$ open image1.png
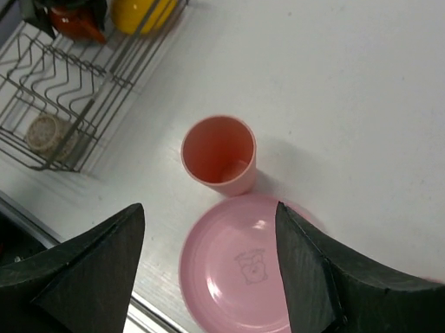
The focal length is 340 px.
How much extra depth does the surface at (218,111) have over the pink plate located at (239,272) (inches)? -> 3.3 inches.
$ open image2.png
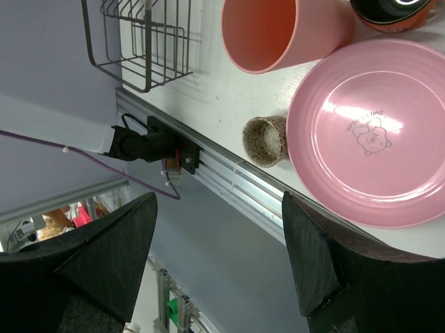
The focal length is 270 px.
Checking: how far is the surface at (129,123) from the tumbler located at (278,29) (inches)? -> 23.6 inches.
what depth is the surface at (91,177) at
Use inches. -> 33.7 inches.
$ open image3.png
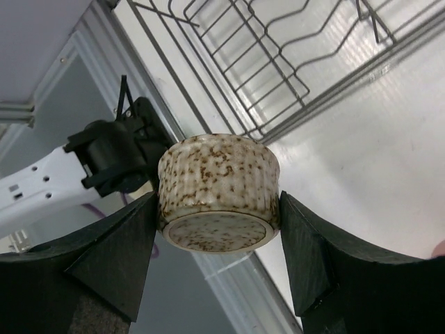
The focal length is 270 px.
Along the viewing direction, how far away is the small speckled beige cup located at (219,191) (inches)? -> 4.7 inches.
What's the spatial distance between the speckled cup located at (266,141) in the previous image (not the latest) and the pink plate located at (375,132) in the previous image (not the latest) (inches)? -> 6.2 inches.
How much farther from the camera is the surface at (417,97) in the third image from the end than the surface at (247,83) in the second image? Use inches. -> 2.9 inches.
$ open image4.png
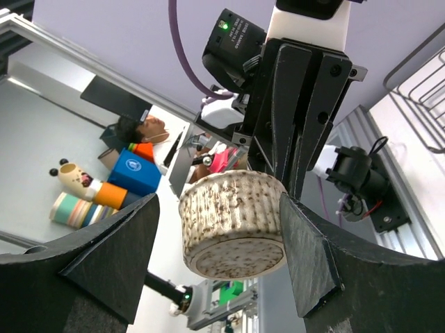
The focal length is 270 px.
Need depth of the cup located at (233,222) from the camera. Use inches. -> 5.5 inches.
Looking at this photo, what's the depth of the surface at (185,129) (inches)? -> 40.1 inches.
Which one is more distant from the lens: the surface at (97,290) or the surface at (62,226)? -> The surface at (62,226).
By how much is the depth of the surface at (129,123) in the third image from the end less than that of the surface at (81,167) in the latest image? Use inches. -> 74.1 inches.
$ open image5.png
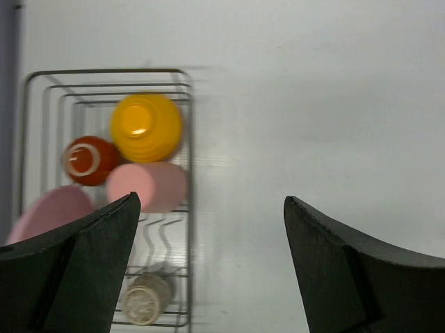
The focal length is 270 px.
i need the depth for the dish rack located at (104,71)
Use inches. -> 18.9 inches.
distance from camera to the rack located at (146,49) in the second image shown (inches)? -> 16.1 inches.
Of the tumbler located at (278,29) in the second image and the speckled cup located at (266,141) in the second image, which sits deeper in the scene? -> The speckled cup.
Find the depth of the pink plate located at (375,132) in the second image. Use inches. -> 11.8 inches.
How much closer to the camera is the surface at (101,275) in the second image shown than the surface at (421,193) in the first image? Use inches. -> 14.5 inches.
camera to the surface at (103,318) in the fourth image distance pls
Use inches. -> 3.3 inches.
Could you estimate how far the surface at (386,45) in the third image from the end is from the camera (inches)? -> 11.6 inches.
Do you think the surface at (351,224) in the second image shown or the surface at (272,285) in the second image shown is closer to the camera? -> The surface at (351,224) in the second image shown.
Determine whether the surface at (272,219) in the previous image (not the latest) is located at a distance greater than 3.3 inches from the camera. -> Yep.
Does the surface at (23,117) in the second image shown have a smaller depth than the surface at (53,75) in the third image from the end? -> Yep.
